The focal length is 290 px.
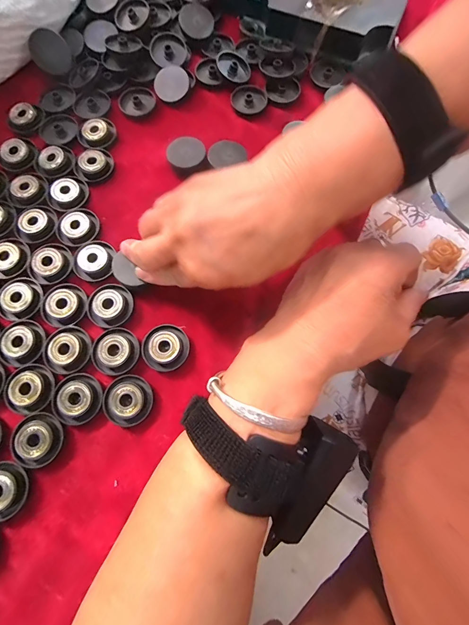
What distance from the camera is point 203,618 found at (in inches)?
4.88

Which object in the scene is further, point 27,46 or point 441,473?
point 27,46

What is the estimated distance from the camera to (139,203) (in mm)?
249

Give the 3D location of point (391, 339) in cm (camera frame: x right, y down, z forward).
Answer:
(9.5, 1.6, 17.7)

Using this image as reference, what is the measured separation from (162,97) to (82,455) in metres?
0.307

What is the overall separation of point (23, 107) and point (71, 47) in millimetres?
78

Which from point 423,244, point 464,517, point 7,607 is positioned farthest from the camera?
point 423,244

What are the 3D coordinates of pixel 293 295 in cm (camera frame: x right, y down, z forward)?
(3.8, -1.1, 19.2)

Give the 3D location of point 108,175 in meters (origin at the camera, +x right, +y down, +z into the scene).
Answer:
(-0.109, -0.119, 0.255)

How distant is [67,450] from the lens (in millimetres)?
196

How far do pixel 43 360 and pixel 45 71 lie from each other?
0.884 ft

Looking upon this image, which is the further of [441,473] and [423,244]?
[423,244]

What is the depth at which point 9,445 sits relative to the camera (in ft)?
0.625

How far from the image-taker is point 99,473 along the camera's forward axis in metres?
0.195

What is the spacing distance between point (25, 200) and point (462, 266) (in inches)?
18.32

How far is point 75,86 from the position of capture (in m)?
0.273

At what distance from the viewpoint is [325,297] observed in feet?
0.574

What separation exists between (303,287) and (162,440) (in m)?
0.138

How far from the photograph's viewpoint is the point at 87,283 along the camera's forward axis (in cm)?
22.5

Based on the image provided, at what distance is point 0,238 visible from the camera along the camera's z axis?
231mm

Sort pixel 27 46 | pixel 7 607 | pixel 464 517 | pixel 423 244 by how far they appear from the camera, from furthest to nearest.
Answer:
1. pixel 423 244
2. pixel 27 46
3. pixel 7 607
4. pixel 464 517

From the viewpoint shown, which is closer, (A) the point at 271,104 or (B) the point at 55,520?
(B) the point at 55,520

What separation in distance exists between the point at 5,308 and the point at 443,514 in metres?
0.302
